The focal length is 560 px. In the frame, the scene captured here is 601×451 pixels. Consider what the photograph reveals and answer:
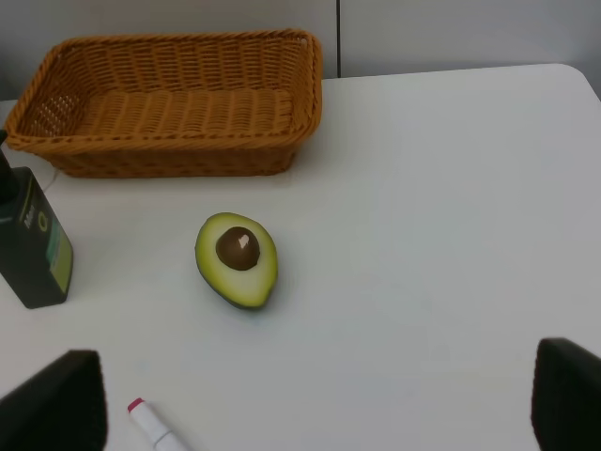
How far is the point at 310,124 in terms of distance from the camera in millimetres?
523

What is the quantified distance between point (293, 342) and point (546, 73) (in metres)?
0.453

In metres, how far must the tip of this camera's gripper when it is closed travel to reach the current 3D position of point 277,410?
0.295

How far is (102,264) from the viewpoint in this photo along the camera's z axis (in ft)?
1.649

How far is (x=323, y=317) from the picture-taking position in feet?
1.470

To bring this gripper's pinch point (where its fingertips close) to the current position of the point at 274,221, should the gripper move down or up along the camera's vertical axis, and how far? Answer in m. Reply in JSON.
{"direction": "up", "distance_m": 0.038}

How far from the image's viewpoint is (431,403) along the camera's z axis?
0.394 m

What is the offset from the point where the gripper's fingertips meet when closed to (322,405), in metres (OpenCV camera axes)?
(0.012, 0.092, 0.278)

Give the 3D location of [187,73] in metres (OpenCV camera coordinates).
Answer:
(-0.130, -0.182, 0.665)

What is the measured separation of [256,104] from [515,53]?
31.4 centimetres

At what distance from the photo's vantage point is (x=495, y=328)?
1.414 feet

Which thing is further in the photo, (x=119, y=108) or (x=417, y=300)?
(x=119, y=108)

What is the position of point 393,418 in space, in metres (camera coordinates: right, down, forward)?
(0.065, 0.129, 0.388)

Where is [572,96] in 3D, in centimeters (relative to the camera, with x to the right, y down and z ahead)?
(29.9, -14.6, 62.5)

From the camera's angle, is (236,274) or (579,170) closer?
(236,274)

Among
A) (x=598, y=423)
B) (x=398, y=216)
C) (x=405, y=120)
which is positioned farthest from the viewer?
(x=405, y=120)

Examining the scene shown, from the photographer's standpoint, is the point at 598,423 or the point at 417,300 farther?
the point at 417,300

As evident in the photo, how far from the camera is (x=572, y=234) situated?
1.605ft

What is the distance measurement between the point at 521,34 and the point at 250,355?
1.626 ft

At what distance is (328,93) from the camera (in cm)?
66.4

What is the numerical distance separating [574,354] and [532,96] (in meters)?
0.589

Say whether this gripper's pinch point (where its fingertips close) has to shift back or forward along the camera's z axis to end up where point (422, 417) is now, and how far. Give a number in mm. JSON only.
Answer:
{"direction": "forward", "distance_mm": 268}

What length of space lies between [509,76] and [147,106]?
421mm

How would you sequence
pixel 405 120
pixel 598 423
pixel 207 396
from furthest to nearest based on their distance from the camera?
pixel 405 120 → pixel 207 396 → pixel 598 423

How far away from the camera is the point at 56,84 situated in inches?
24.33

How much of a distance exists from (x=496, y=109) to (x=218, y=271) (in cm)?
36.8

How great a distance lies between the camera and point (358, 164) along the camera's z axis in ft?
1.877
